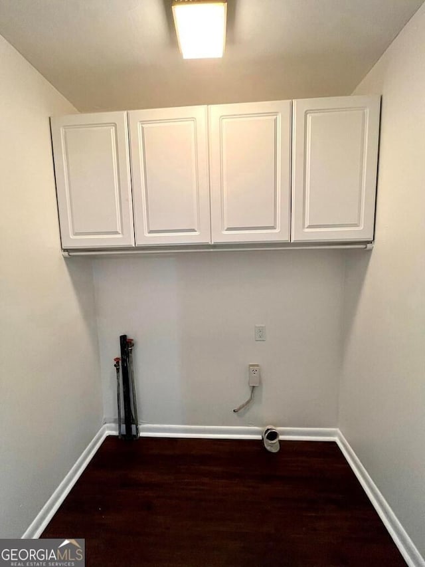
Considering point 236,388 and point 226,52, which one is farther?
point 236,388

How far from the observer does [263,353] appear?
1.95 metres

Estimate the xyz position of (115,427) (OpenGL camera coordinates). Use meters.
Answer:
(-0.80, -1.19, -2.09)

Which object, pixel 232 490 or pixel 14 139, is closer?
pixel 14 139

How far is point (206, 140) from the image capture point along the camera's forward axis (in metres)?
1.44

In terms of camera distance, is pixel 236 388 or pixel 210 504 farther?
pixel 236 388

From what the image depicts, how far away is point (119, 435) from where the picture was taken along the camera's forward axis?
2.04 m

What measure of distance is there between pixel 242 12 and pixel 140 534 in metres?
2.54

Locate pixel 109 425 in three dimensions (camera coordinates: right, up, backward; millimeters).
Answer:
(-849, -1171, -2090)

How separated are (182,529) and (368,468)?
45.0 inches

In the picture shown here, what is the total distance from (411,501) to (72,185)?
243 cm

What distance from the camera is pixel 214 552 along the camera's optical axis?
1244 mm

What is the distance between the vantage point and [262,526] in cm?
136

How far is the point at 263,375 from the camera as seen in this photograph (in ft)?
6.45

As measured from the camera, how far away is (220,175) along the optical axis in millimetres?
1465

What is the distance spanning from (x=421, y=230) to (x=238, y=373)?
1469 millimetres

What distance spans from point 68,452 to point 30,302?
1028 millimetres

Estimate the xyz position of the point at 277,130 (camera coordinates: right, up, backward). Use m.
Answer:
(0.36, 0.85, -1.41)

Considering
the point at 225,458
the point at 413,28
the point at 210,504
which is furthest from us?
the point at 225,458

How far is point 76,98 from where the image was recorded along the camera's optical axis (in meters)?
1.64

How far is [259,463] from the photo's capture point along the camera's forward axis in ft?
5.76

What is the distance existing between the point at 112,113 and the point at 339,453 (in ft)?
8.82

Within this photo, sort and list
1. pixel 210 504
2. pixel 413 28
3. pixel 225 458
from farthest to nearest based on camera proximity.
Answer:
1. pixel 225 458
2. pixel 210 504
3. pixel 413 28
